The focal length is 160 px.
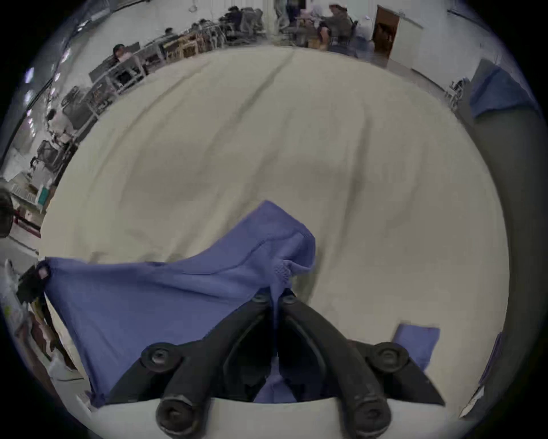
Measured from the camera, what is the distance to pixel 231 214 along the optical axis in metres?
0.182

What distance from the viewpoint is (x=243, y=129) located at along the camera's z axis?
0.231m

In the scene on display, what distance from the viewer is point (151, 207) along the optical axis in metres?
0.190

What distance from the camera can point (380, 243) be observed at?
0.536ft

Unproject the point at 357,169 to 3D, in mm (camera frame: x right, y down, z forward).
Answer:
(115, -69, 199)

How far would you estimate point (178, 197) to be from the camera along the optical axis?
7.59 inches

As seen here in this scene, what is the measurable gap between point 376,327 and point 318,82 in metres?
0.490

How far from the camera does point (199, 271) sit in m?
0.184

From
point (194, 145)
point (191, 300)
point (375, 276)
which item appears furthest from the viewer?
point (194, 145)

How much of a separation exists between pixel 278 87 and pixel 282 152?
0.703ft

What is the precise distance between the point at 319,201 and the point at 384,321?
16.3 centimetres

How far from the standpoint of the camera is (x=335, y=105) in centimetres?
25.7

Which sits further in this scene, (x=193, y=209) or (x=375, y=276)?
(x=193, y=209)

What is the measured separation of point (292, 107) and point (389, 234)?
0.263 m

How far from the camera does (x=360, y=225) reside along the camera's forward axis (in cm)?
17.2

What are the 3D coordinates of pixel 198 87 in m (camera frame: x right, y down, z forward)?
(-0.208, -0.366, 0.318)

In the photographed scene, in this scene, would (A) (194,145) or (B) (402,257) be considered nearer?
(B) (402,257)

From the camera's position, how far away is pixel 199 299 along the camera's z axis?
0.185 m

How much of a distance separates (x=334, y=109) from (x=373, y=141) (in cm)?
9.8

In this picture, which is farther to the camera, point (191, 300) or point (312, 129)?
point (312, 129)

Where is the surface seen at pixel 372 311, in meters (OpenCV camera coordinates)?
(0.107, 0.100, 0.138)

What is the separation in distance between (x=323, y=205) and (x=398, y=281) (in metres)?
0.131

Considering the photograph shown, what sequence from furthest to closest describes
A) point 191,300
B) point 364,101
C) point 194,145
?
point 364,101
point 194,145
point 191,300
